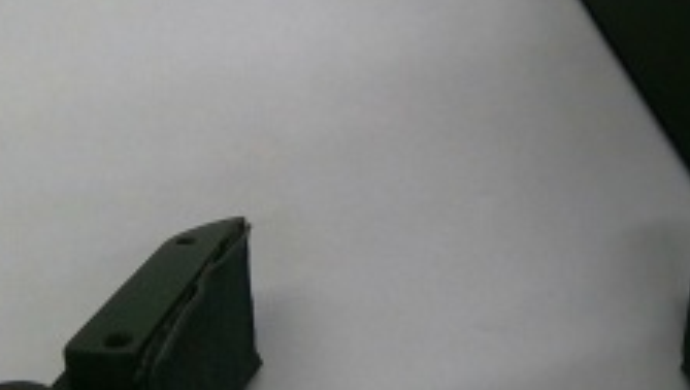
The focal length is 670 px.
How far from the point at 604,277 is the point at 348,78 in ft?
0.272

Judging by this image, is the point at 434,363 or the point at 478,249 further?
the point at 478,249

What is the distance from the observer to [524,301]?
14.0 cm

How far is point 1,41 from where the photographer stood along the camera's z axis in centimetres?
19.8

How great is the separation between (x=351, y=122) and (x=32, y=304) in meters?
0.084

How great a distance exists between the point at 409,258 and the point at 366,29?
0.237 feet

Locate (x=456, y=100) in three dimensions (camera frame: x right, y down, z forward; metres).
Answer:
(0.029, -0.024, 0.172)

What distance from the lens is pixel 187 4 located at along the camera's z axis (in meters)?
0.199

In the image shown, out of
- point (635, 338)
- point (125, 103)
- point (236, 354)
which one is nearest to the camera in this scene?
point (236, 354)

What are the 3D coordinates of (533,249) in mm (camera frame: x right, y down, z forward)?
(43, 12, 147)

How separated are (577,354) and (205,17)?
0.444 feet

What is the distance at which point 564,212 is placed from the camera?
5.97 inches

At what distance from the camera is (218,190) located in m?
0.164

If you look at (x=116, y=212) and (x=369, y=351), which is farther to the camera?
(x=116, y=212)

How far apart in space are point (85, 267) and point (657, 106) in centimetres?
14.2

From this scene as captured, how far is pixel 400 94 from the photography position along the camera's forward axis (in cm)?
17.5

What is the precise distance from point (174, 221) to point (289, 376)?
6.8 cm

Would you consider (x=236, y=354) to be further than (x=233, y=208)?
No

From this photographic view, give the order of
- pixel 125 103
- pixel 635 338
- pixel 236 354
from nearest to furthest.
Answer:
pixel 236 354 → pixel 635 338 → pixel 125 103

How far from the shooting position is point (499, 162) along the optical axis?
16.1 centimetres

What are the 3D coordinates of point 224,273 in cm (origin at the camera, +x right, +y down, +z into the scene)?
(-1.5, 1.0, 8.9)

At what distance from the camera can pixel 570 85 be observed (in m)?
0.173

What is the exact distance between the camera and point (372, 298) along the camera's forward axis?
0.144 m
